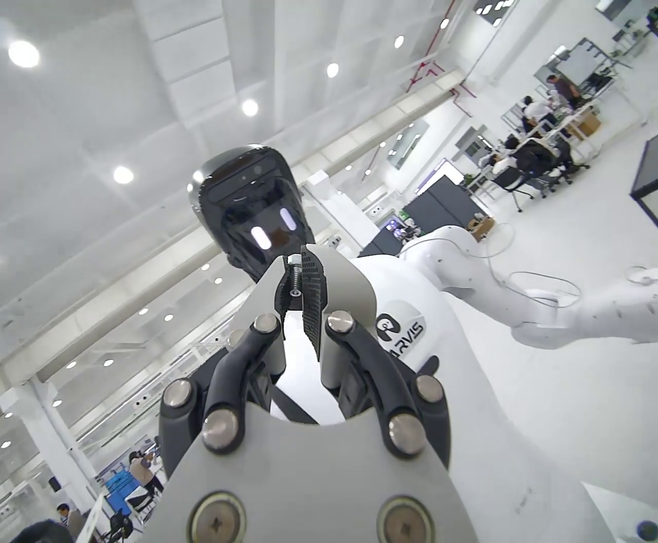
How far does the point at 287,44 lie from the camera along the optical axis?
3.014 meters

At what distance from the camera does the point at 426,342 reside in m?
0.294

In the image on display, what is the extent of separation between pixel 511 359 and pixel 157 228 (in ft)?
15.495

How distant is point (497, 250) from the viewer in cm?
368.7

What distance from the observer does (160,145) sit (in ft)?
9.918

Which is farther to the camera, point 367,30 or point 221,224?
point 367,30

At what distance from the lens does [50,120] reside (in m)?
2.115

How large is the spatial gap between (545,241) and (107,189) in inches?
215.26

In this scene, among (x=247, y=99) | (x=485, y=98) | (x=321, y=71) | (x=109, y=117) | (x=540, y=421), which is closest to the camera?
(x=540, y=421)

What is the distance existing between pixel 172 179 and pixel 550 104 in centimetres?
547.5

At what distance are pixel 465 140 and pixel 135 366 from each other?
890.3 centimetres

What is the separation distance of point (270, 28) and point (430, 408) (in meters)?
3.910

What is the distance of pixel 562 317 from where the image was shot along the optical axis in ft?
1.370

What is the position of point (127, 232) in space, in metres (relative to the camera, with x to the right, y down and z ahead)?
(-2.769, -0.460, 3.617)

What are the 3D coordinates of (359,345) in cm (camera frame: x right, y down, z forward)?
(1.4, 2.6, 7.9)

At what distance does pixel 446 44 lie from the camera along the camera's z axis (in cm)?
462.3

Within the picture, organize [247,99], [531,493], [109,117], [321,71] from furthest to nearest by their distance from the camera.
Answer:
[321,71] > [247,99] > [109,117] > [531,493]

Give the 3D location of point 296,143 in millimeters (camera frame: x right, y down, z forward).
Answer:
(-351, -2257, 4583)

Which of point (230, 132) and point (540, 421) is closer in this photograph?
point (540, 421)

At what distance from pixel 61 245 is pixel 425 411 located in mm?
4522

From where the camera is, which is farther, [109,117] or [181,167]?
[181,167]

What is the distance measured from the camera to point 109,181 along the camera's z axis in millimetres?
2936

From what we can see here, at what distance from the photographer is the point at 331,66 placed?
144.92 inches
